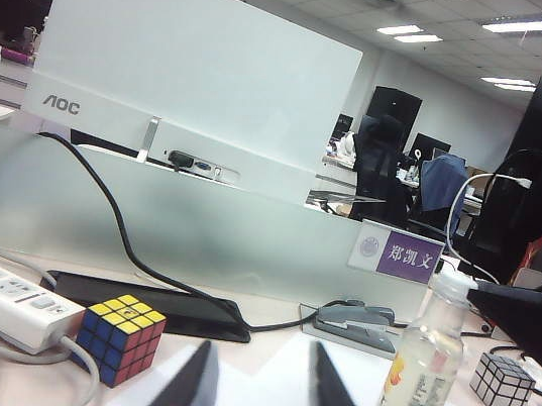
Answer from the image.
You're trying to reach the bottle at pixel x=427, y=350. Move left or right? Right
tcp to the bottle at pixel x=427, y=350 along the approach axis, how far 25.9 cm
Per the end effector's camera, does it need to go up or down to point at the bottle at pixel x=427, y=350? Down
